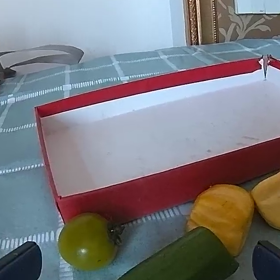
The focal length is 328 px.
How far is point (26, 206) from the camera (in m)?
0.25
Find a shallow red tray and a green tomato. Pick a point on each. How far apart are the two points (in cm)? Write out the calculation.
Shallow red tray: pixel (151, 181), depth ~ 21.0 cm
Green tomato: pixel (88, 242), depth ~ 17.8 cm
Gap across the image ~ 4.9 cm
Depth gap = 21.0 - 17.8 = 3.2 cm
Straight-line distance = sqrt(gap across the image**2 + depth gap**2) = sqrt(4.9**2 + 3.2**2) = 5.9 cm
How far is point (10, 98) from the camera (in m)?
0.48
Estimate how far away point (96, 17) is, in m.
0.74
